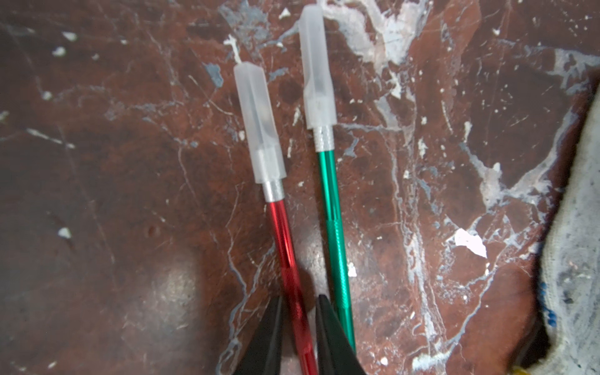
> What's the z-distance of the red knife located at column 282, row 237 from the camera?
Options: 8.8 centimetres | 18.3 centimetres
8.8 centimetres
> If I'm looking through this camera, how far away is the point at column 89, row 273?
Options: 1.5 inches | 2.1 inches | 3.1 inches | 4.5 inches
3.1 inches
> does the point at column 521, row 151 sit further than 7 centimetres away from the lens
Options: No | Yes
Yes
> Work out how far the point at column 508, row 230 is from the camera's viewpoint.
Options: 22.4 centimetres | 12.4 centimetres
12.4 centimetres
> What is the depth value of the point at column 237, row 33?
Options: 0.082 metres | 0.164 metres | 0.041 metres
0.082 metres
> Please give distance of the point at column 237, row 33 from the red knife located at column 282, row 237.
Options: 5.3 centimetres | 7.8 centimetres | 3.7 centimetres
7.8 centimetres
